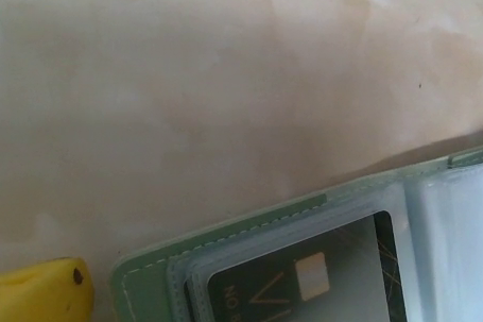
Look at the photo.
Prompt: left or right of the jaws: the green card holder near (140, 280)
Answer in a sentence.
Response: Aligning the TCP with the green card holder near (140, 280) requires a shift to the left.

